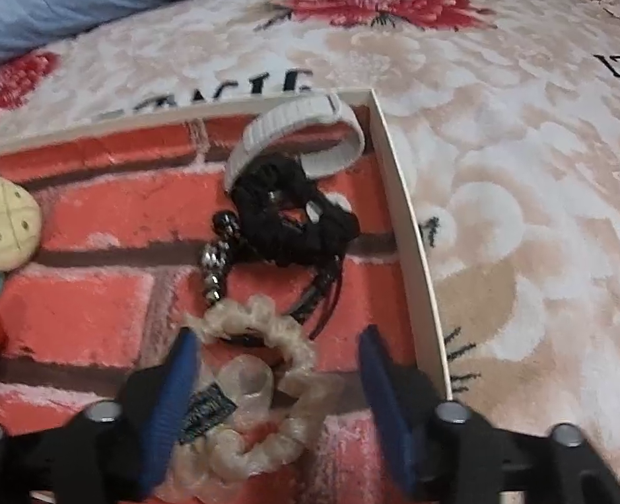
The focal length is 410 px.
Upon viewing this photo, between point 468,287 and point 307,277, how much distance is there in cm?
7.8

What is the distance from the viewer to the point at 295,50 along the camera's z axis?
1.127ft

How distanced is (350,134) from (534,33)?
1.068 ft

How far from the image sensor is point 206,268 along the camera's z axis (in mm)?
183

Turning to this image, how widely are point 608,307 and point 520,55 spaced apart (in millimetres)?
269

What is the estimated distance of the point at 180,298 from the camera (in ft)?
0.633

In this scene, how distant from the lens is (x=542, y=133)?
0.243 metres

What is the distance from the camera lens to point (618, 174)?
0.704 feet

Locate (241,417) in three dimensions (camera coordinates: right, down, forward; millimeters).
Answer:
(-24, 62, 143)

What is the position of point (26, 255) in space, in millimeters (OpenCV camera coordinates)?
(-170, 5, 202)

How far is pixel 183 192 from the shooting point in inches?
9.52

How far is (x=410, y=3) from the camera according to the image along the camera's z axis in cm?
42.3

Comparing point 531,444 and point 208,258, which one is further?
point 208,258

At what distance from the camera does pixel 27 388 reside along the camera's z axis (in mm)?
161

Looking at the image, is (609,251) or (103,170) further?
(103,170)

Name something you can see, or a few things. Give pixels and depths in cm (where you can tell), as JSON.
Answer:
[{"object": "cream scrunchie", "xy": [267, 388], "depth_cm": 14.5}, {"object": "white band", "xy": [308, 118]}, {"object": "black scrunchie", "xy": [301, 209], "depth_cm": 20.5}]

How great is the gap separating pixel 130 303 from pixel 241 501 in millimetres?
113

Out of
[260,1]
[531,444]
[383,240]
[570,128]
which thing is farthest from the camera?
[260,1]
